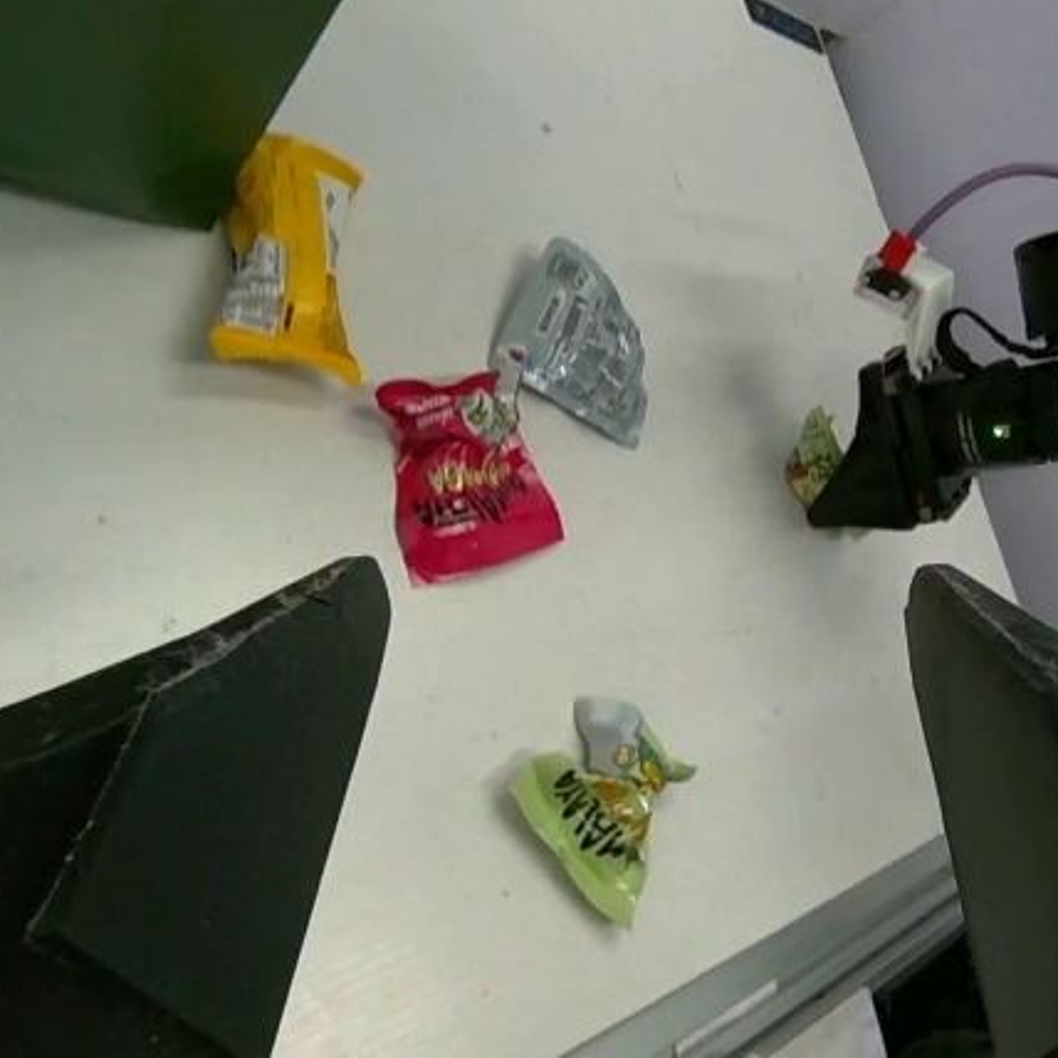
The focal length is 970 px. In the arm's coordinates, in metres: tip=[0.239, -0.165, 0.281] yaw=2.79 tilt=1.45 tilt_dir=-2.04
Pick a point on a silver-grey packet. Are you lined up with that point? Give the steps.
Silver-grey packet: at (572, 334)
Where the gripper would land if lowered vertically: (97, 815)
Offset right in the picture ≈ 0.152 m
Offset up in the picture ≈ 0.261 m
Picture right, in the arm's axes = (cos(yaw), sin(yaw)) = (cos(2.79), sin(2.79)) = (-0.939, 0.344)
Picture up, in the arm's axes = (-sin(yaw), cos(yaw)) = (-0.344, -0.939)
Move = offset right × picture right + offset up × picture up = 0.152 × (-0.939, 0.344) + 0.261 × (-0.344, -0.939) = (-0.233, -0.193) m
Goal = tip + move = (0.239, -0.165) + (-0.233, -0.193) = (0.006, -0.358) m
Distance to move = √((-0.233)² + (-0.193)²) = 0.303 m
Lined up (within 0.02 m)? 0.303 ≥ 0.02, so no
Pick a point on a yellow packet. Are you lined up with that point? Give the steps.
Yellow packet: at (295, 186)
Where the gripper would land if lowered vertically: (97, 815)
Offset right in the picture ≈ -0.002 m
Offset up in the picture ≈ 0.262 m
Picture right, in the arm's axes = (cos(yaw), sin(yaw)) = (cos(2.79), sin(2.79)) = (-0.939, 0.344)
Picture up, in the arm's axes = (-sin(yaw), cos(yaw)) = (-0.344, -0.939)
Move = offset right × picture right + offset up × picture up = -0.002 × (-0.939, 0.344) + 0.262 × (-0.344, -0.939) = (-0.088, -0.247) m
Goal = tip + move = (0.239, -0.165) + (-0.088, -0.247) = (0.151, -0.412) m
Distance to move = √((-0.088)² + (-0.247)²) = 0.262 m
Lined up (within 0.02 m)? 0.262 ≥ 0.02, so no
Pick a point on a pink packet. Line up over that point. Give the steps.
Pink packet: at (478, 507)
Where the gripper would land if lowered vertically: (97, 815)
Offset right in the picture ≈ 0.117 m
Offset up in the picture ≈ 0.149 m
Picture right, in the arm's axes = (cos(yaw), sin(yaw)) = (cos(2.79), sin(2.79)) = (-0.939, 0.344)
Picture up, in the arm's axes = (-sin(yaw), cos(yaw)) = (-0.344, -0.939)
Move = offset right × picture right + offset up × picture up = 0.117 × (-0.939, 0.344) + 0.149 × (-0.344, -0.939) = (-0.161, -0.100) m
Goal = tip + move = (0.239, -0.165) + (-0.161, -0.100) = (0.078, -0.265) m
Distance to move = √((-0.161)² + (-0.100)²) = 0.190 m
Already lined up (within 0.02 m)? 0.190 ≥ 0.02, so no
